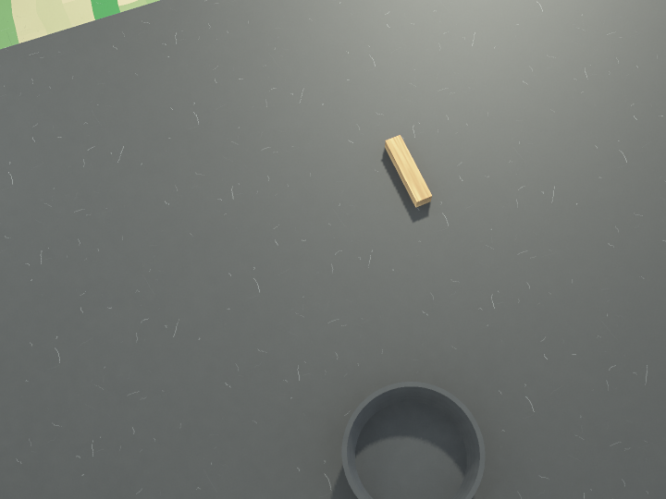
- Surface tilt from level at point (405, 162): 0°
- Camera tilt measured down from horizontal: 69°
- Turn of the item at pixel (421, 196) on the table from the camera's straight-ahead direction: 22°
